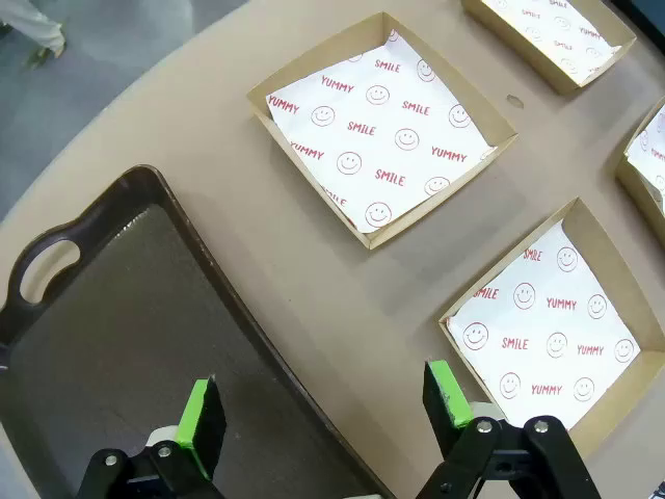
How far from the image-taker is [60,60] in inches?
50.28

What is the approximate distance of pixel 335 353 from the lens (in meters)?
0.24

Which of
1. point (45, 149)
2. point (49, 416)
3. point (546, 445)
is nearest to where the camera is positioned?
point (546, 445)

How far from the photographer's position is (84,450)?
0.24 m

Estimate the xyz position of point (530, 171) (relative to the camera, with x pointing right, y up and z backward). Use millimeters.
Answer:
(157, 66, -255)

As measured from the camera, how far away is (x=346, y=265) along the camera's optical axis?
0.26 metres

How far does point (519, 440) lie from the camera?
0.09 m

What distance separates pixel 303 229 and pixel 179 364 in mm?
131

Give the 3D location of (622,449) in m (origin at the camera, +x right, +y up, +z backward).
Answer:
(0.242, -0.157, -0.208)

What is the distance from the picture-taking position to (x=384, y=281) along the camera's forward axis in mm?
250

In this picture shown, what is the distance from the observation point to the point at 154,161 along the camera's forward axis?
28.5cm

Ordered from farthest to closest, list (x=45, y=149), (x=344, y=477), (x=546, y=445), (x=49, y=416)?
(x=45, y=149), (x=49, y=416), (x=344, y=477), (x=546, y=445)

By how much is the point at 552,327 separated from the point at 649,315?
0.09 meters

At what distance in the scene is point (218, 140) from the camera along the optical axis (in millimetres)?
281

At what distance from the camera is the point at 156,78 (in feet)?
0.99

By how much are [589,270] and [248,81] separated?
12.09 inches

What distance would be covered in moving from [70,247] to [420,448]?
0.32m

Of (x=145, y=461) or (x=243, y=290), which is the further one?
(x=243, y=290)

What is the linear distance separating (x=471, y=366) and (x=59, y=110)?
1715 mm

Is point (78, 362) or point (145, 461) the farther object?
point (78, 362)

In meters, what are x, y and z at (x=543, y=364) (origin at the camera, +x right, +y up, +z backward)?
(0.151, -0.074, -0.224)

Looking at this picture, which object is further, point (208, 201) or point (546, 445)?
point (208, 201)

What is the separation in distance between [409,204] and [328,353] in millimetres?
116
